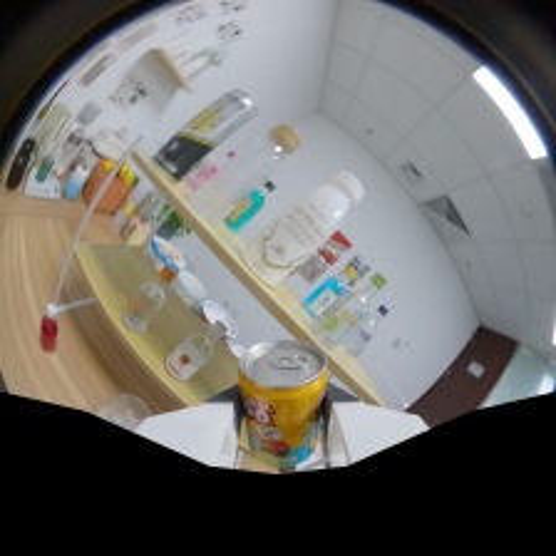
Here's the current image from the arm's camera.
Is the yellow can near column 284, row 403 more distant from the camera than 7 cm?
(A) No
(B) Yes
(B) Yes

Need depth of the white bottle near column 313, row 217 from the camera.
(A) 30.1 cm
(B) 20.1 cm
(B) 20.1 cm

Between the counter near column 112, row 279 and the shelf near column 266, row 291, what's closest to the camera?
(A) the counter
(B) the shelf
(B) the shelf

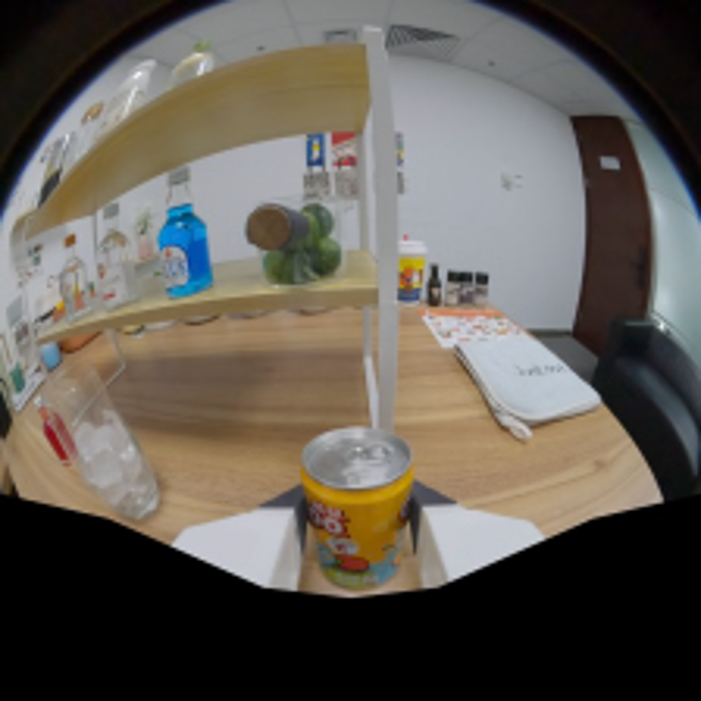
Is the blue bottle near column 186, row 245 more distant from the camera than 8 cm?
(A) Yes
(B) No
(A) Yes

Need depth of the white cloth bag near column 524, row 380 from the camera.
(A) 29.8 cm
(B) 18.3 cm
(A) 29.8 cm

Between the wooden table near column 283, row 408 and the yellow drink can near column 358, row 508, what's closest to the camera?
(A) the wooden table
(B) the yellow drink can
(B) the yellow drink can

